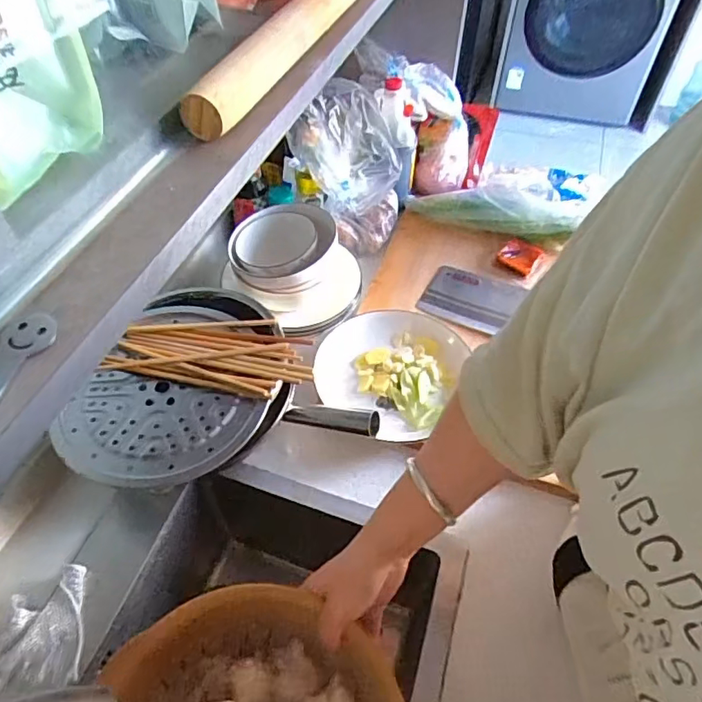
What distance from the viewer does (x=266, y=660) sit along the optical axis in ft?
1.570

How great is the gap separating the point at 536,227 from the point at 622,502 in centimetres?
67.1

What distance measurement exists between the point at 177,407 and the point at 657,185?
494 mm

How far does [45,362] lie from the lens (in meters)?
0.200

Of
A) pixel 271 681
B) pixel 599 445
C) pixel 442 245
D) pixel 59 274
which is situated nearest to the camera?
pixel 59 274

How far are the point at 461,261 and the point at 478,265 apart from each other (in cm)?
2.7

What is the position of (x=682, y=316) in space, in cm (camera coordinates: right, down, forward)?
(14.5, -1.6, 24.9)

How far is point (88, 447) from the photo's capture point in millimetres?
561

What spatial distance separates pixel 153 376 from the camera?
2.008 feet

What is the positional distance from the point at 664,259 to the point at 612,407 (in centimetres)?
8.6

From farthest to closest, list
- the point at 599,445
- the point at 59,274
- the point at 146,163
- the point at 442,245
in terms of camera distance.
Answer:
the point at 442,245 → the point at 599,445 → the point at 146,163 → the point at 59,274

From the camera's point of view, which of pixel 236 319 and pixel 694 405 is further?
pixel 236 319

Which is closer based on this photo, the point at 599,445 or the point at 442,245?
the point at 599,445

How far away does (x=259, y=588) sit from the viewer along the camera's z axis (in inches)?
18.73

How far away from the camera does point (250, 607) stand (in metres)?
0.472

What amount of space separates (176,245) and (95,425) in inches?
15.69

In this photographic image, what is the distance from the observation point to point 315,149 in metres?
0.780

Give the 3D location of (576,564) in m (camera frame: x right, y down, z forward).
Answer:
(0.179, 0.170, 0.459)

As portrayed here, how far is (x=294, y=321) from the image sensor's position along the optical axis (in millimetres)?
903

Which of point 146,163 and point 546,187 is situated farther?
point 546,187

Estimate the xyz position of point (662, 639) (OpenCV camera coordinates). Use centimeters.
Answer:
(14.9, 13.8, 28.1)

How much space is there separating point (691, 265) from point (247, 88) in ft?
0.814

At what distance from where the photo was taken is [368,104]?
74.9 centimetres
